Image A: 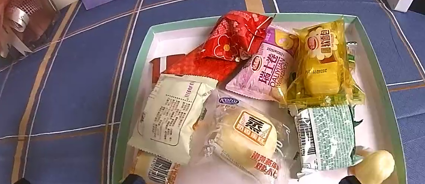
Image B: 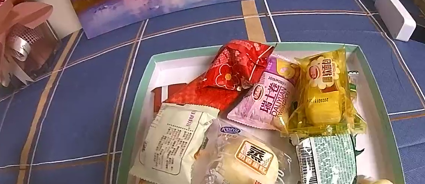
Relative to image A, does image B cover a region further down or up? Up
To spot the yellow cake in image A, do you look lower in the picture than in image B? No
